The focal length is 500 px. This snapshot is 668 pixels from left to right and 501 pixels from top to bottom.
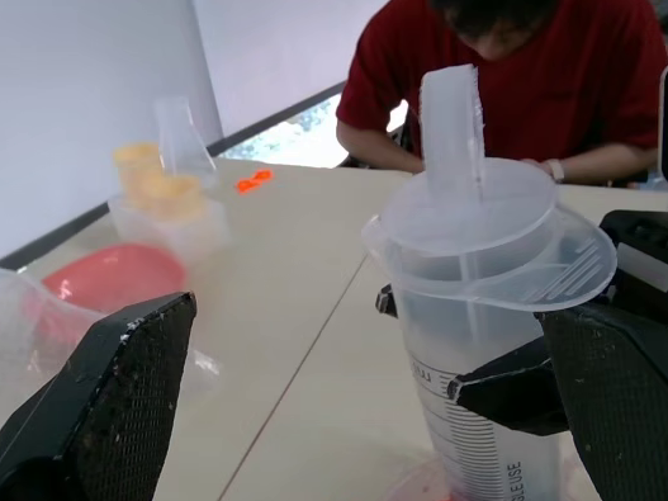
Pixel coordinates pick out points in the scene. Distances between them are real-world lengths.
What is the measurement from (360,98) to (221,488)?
2.791ft

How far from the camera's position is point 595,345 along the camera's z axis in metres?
0.082

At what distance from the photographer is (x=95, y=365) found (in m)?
0.066

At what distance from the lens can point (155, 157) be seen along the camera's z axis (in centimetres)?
56.3

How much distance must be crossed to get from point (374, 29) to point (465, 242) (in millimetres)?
950

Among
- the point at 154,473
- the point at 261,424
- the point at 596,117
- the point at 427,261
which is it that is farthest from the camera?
the point at 596,117

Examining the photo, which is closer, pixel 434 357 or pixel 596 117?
pixel 434 357

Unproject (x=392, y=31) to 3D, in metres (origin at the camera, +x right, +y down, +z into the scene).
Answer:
(0.108, -0.407, 0.943)

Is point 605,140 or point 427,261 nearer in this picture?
point 427,261

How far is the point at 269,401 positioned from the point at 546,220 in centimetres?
30.5

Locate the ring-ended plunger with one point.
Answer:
(455, 116)

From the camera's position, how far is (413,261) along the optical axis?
0.123 m

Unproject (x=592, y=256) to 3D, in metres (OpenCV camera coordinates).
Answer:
(0.061, 0.002, 0.118)

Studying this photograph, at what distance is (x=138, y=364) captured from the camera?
72mm

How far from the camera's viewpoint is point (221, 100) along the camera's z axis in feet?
3.416

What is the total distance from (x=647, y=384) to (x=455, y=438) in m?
0.092

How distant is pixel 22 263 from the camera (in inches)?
26.93

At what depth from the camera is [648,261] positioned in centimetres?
13.8
